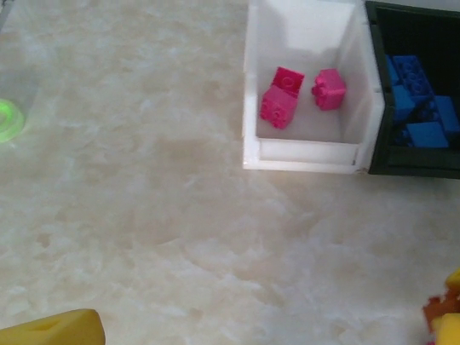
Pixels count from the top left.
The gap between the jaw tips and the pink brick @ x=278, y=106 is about 279 mm.
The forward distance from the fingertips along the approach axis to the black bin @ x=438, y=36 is 355 mm.
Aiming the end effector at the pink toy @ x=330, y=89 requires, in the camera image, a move up.
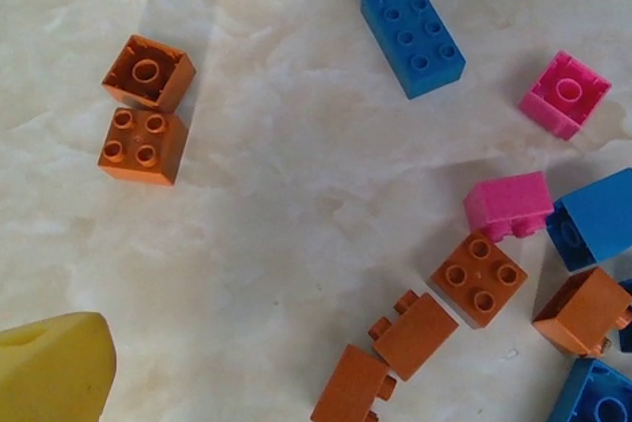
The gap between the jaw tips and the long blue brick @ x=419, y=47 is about 204 mm.
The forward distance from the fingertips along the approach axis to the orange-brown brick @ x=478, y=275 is 117 mm.
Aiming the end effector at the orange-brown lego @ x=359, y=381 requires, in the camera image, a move down.
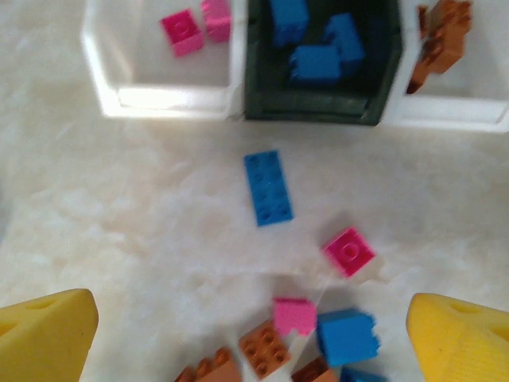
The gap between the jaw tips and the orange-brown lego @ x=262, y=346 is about 174 mm.
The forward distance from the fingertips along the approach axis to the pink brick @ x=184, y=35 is 261 mm.
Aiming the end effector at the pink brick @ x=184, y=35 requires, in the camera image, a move up.
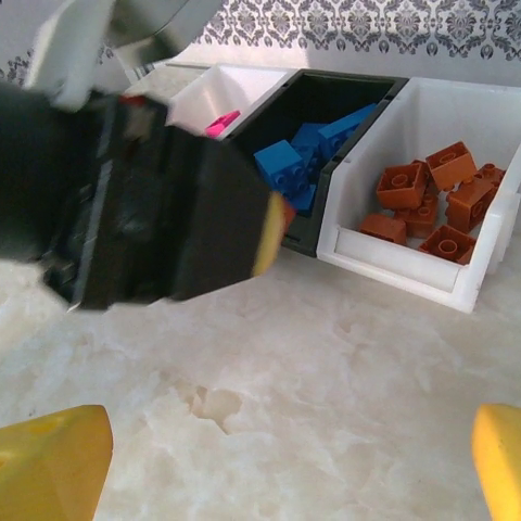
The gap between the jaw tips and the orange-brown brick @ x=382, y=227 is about 254 mm.
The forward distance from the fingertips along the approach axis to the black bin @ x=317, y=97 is 397 mm.
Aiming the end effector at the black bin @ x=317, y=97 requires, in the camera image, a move up.
